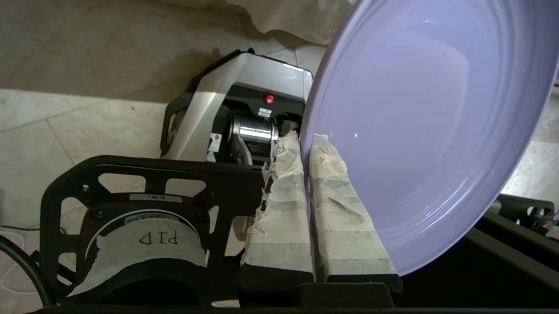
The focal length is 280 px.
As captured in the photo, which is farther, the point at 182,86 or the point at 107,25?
the point at 182,86

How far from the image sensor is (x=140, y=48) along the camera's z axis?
0.92 m

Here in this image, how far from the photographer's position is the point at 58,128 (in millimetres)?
914

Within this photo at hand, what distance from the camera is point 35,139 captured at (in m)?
0.90

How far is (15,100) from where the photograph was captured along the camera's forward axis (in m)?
0.85

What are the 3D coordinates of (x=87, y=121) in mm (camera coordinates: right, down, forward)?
(-645, -133, 938)

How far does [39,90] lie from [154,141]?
36.1cm

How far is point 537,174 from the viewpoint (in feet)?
6.87

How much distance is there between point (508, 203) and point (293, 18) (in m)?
0.60

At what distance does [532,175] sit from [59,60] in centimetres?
282.3

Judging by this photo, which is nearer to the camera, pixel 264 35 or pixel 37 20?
pixel 37 20

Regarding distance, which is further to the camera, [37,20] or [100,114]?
[100,114]

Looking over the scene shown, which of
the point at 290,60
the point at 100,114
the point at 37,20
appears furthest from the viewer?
the point at 290,60

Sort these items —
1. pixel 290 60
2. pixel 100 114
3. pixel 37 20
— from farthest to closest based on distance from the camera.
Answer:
pixel 290 60, pixel 100 114, pixel 37 20

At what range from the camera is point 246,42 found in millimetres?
1032

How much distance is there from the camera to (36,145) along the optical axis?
35.78 inches

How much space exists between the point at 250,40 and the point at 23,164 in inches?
34.03

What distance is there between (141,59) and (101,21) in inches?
5.76

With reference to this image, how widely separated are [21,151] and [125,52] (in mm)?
461

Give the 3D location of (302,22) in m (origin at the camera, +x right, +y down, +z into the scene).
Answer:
(0.052, -0.352, 0.711)

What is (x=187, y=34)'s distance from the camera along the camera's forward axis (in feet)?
3.12

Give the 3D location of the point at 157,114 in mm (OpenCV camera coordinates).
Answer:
(-443, -168, 1009)

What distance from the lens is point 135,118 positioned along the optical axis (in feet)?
3.25
